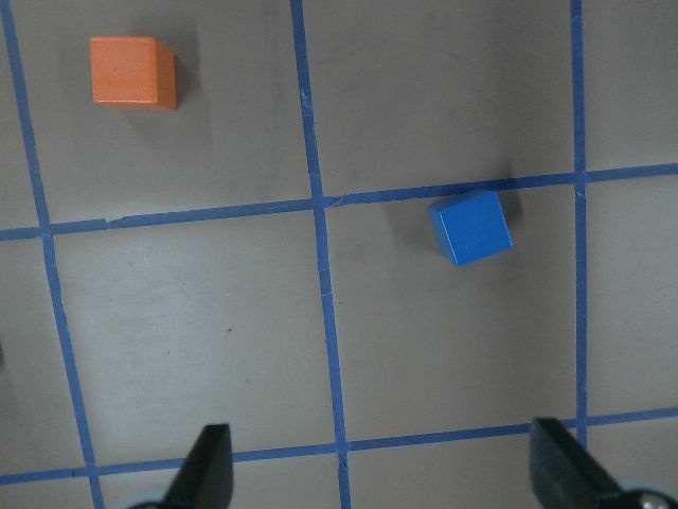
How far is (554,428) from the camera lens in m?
0.135

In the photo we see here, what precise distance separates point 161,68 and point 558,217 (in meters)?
0.362

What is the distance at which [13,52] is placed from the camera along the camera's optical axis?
16.30 inches

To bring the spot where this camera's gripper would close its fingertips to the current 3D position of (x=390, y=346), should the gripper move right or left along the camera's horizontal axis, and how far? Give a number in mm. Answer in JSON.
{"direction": "right", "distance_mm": 35}

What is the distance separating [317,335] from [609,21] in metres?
0.376

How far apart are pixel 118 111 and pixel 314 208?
0.615ft

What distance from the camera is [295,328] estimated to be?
46.0 centimetres

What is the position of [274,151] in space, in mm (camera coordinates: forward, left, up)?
(432, 58, 91)

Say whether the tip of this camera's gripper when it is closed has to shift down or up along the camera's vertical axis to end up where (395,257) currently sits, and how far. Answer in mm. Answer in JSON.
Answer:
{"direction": "up", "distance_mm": 55}

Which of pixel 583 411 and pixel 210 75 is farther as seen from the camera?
pixel 583 411

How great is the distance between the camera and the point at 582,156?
43.9 centimetres

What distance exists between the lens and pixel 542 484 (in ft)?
0.446

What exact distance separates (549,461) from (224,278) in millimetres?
359

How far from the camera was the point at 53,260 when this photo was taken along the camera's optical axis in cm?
44.4

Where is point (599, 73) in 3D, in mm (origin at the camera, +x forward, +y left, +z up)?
(428, -224, 157)

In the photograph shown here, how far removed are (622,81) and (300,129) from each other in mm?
285

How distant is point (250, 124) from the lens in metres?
0.428

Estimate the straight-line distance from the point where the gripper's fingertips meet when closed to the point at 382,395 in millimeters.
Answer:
323

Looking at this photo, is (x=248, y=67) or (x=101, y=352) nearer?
(x=248, y=67)

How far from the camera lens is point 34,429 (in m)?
0.471

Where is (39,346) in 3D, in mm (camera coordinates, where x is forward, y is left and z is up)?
(457, 281, -85)

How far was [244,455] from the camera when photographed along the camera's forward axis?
1.575 feet

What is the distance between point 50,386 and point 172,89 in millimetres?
299

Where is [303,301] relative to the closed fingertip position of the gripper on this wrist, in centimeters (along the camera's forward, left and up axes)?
(29.5, 4.7, 1.4)

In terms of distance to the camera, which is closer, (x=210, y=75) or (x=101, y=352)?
(x=210, y=75)
